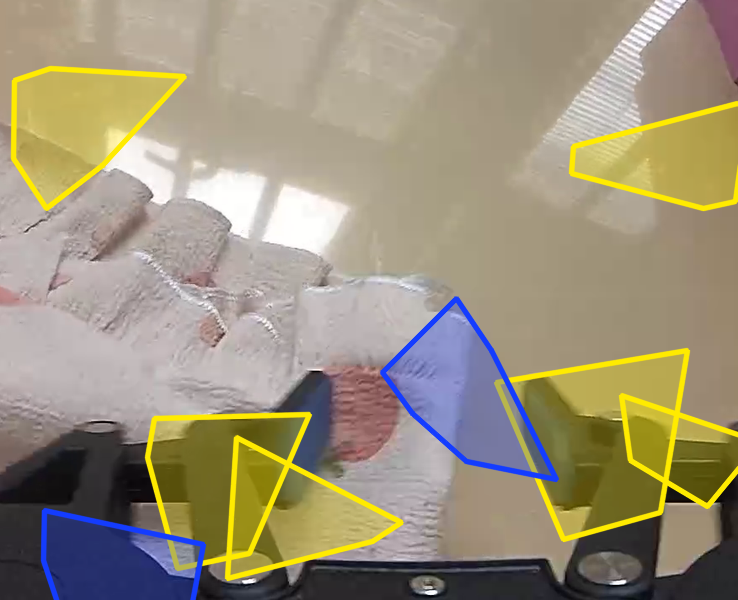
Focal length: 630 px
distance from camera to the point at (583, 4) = 370 mm
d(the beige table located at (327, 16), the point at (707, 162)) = 241 mm
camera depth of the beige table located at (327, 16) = 278 mm
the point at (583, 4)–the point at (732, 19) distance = 168 mm
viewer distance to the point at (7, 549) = 63 mm
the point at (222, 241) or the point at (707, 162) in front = the point at (222, 241)
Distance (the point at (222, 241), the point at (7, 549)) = 139 mm
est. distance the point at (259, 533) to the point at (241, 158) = 180 mm
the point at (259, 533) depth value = 71 mm
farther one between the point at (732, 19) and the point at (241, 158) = the point at (732, 19)
